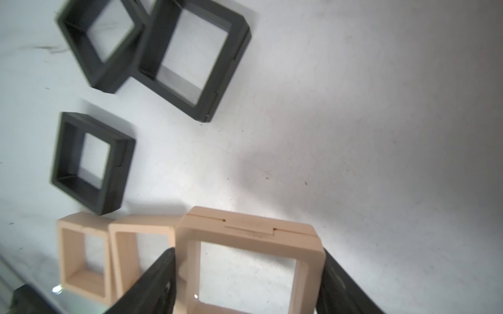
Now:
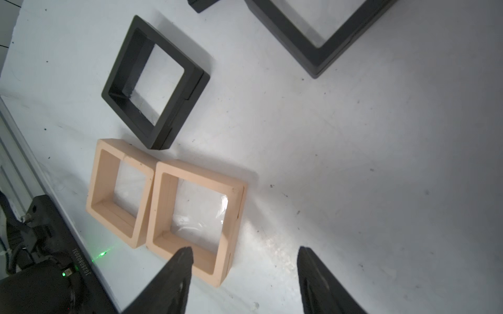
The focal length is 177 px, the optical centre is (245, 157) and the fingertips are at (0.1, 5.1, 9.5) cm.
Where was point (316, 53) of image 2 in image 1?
[193, 111]
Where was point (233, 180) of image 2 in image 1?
[173, 219]
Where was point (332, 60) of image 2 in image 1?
[212, 109]
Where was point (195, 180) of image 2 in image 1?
[142, 230]
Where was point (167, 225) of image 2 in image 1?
[136, 274]
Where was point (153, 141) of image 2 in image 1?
[101, 208]
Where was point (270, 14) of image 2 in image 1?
[158, 89]
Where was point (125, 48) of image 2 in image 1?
[60, 140]
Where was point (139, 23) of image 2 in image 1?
[66, 118]
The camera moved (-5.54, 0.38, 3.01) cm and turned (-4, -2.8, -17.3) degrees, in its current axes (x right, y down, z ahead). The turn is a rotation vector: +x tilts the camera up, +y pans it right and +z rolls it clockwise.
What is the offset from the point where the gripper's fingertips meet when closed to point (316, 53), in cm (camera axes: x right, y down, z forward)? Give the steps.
Match in image 1: (193, 111)
Lens distortion: small
With the camera's turn undone = (193, 111) rotated by (4, 2.8, 17.3) degrees = (219, 86)
Disparity in x = 219 - 316 = -97 px
Pixels from centre = 219 - 245 = -26 px
Depth = (focal length · move right - pixels from centre · move ahead) / disparity = (177 · (-5.54) - (-26) · 3.01) / (-97) = (-980.58 - (-78.26)) / (-97) = -902.32 / (-97) = 9.3 cm
Right of the camera ≈ 3.8 cm
Down from the camera ≈ -5.1 cm
From the fingertips = (right, down, depth) - fingertips = (3.8, -5.1, 9.3) - (0.1, 5.1, 9.5) = (3.7, -10.2, -0.2) cm
Would closing now pinch that exact spot? no
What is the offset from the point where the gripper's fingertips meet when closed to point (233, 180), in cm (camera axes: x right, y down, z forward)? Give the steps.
Match in image 1: (173, 219)
Lens distortion: small
With the camera's turn undone = (173, 219) rotated by (4, 2.8, 17.3) degrees = (171, 183)
Disparity in x = 171 - 233 = -62 px
Pixels from centre = 171 - 245 = -74 px
Depth = (focal length · move right - pixels from centre · move ahead) / disparity = (177 · (-5.54) - (-74) · 3.01) / (-62) = (-980.58 - (-222.74)) / (-62) = -757.84 / (-62) = 12.2 cm
Right of the camera = (x - centre x) · depth / focal length = (233 - 245) · 12.2 / 177 = -0.8 cm
Down from the camera = (y - centre y) · depth / focal length = (180 - 157) · 12.2 / 177 = 1.6 cm
From the fingertips = (right, down, depth) - fingertips = (-0.8, 1.6, 12.2) - (0.1, 5.1, 9.5) = (-0.9, -3.5, 2.7) cm
Would closing now pinch that exact spot? no
